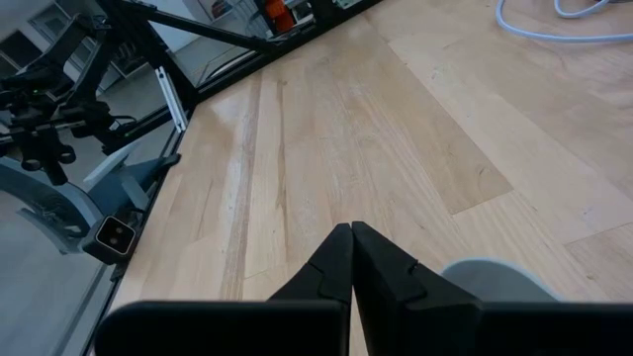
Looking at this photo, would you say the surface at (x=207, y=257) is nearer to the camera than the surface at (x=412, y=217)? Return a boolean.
false

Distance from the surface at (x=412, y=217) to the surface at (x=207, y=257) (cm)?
about 22.0 cm

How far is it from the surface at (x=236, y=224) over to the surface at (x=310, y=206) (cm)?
about 9.2 cm

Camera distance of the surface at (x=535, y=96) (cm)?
about 28.4 cm

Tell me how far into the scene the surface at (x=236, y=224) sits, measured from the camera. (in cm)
about 35.7 cm

